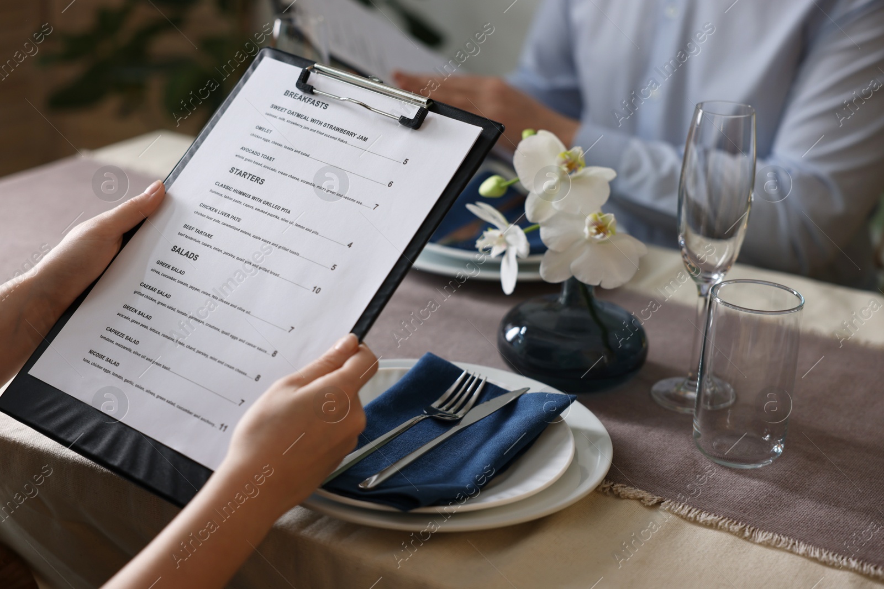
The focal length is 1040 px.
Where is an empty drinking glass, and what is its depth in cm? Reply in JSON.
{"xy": [747, 372], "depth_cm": 73.4}
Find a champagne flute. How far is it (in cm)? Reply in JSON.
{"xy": [711, 217], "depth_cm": 78.4}
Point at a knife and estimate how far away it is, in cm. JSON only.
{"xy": [442, 438], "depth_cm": 72.3}
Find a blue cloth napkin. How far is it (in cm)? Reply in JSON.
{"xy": [450, 455], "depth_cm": 71.8}
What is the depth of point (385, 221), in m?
0.70
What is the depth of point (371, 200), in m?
0.71
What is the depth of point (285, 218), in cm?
71.9
